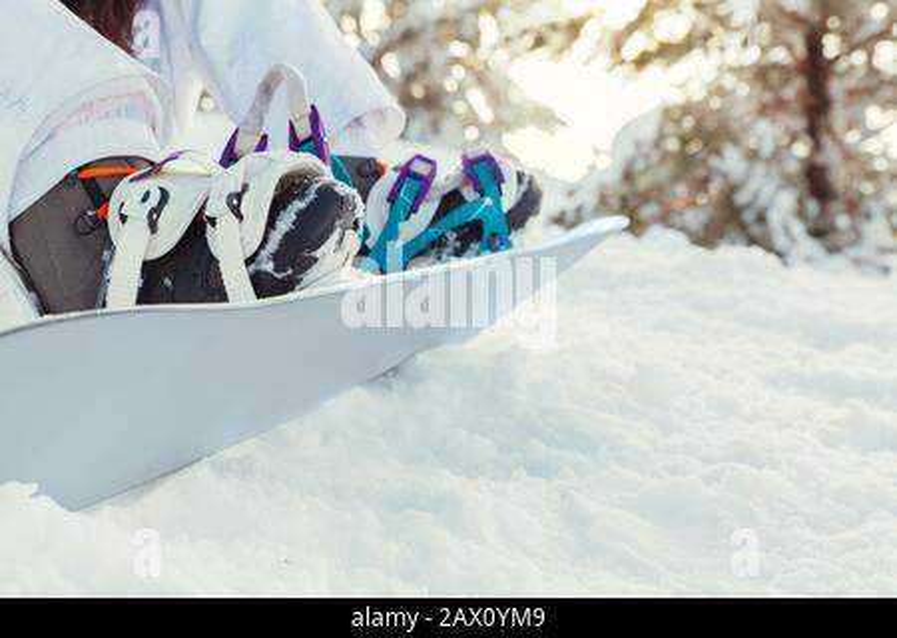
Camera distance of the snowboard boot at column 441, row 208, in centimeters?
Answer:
It's 196.0 centimeters away.
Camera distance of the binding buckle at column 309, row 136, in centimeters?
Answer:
It's 184.3 centimeters away.
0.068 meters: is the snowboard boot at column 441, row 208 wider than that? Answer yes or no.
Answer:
Yes.
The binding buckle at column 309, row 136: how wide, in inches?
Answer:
1.5 inches
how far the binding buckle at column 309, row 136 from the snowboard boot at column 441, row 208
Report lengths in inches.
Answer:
Around 7.2 inches, point to point.
